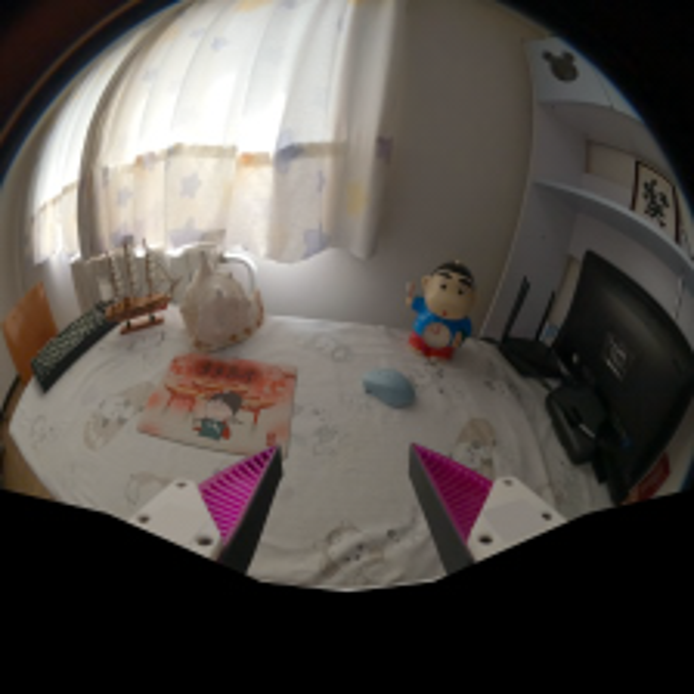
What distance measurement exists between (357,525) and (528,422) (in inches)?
16.50

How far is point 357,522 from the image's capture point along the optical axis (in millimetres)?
292

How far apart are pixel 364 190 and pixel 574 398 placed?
0.743 meters

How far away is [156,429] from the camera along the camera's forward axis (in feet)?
1.096

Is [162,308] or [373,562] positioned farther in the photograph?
[162,308]

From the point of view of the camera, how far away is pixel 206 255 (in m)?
0.474

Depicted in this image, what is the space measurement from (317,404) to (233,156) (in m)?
0.730

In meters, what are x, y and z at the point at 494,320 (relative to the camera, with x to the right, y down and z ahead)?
(0.534, -0.092, 0.883)

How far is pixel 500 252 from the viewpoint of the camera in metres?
0.763

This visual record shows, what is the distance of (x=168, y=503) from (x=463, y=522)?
0.112 meters

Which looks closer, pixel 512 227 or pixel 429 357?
pixel 429 357

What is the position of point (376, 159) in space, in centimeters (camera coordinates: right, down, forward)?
(7.2, -46.3, 55.5)

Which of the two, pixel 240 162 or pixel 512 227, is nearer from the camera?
pixel 240 162

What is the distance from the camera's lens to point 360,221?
2.199 feet

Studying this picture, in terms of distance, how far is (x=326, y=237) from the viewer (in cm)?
74.8

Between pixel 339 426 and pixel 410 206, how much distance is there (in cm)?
64.6

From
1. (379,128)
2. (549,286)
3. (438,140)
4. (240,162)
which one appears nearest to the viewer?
(379,128)

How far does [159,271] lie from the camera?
0.493m

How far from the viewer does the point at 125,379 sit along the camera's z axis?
389 millimetres

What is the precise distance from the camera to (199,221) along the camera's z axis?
2.282 feet

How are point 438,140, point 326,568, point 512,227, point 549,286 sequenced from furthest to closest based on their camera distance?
point 549,286 → point 512,227 → point 438,140 → point 326,568

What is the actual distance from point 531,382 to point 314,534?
62.2 centimetres

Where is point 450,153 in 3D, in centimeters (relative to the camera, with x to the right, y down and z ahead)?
(30.5, -56.7, 60.2)
